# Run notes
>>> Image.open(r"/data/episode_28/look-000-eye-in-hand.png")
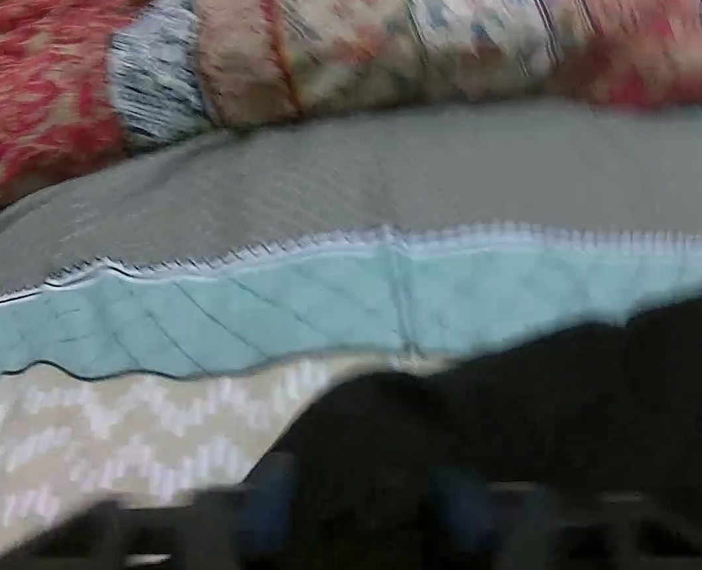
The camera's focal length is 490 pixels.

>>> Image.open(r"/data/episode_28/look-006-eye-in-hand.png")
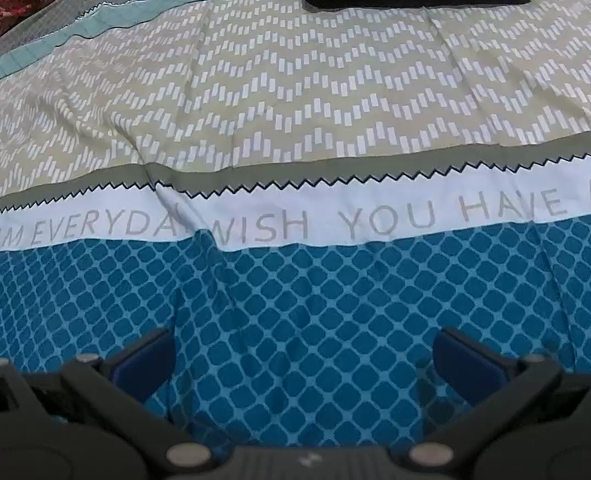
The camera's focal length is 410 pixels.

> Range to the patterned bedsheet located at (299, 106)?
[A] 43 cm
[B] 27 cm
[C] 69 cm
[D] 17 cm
B
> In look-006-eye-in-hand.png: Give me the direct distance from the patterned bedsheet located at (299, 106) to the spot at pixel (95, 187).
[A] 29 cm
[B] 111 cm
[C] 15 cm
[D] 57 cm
C
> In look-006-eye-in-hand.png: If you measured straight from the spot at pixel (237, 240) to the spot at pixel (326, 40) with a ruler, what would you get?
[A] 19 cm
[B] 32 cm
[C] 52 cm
A
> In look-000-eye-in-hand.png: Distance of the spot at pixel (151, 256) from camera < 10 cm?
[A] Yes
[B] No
B
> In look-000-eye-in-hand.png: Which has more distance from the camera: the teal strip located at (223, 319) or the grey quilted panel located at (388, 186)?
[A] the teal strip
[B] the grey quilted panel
B
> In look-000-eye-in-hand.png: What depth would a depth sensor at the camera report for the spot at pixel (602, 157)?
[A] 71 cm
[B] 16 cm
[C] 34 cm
C
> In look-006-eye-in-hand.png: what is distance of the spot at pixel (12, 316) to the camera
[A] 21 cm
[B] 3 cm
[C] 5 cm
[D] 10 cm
A
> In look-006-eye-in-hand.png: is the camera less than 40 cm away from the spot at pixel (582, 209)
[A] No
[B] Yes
B
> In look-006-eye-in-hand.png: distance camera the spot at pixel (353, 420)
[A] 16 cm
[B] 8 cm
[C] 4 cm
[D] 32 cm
A
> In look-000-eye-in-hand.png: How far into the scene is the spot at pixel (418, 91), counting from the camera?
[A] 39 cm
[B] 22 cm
A
